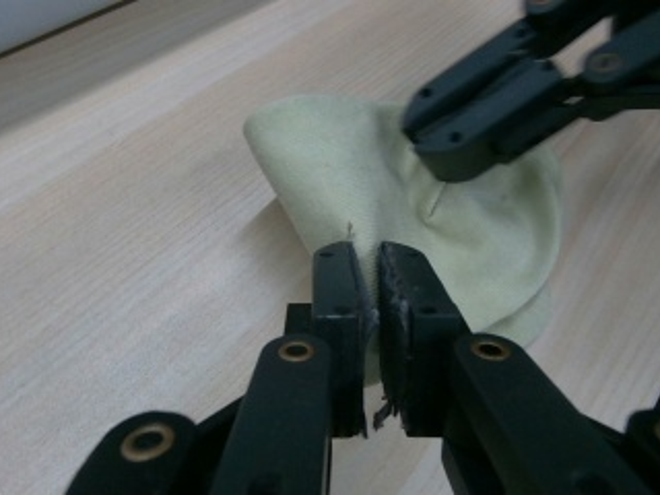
The depth of the spot at <483, 126> is 112mm.
Judging by eye, the spot at <423, 258> is 89mm from the camera.
Measured in 3D, the distance from the spot at <529, 343> to the spot at <427, 382> is 84mm.
